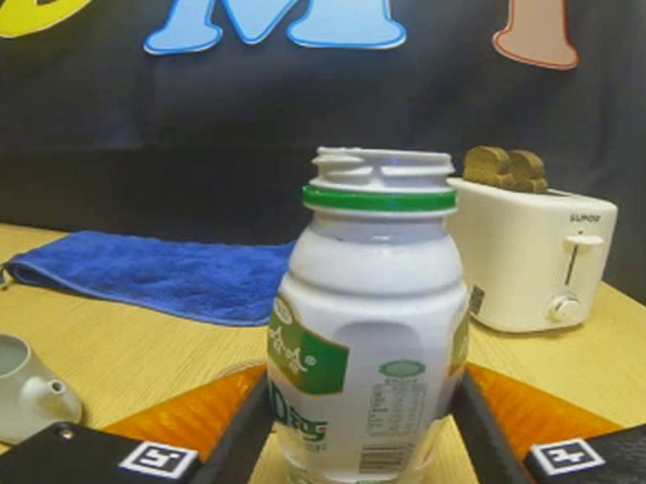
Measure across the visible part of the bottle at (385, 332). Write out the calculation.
True span ≈ 5.8 cm
Edges: (270, 326), (468, 337)
Apparent span = √((468 − 270)² + (337 − 326)²) = 198 px
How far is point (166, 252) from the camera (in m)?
0.391
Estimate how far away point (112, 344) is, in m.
0.251
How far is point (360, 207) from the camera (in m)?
0.094
